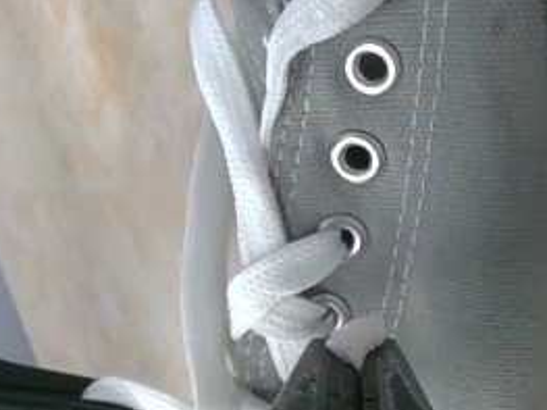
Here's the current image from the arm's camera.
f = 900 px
The z-distance from the camera to the surface at (512, 234) is 148 millimetres.
Of the surface at (221, 336) and the surface at (325, 13), the one with the larger depth is the surface at (221, 336).
Looking through the camera, the surface at (473, 394) is about 164 millimetres away.
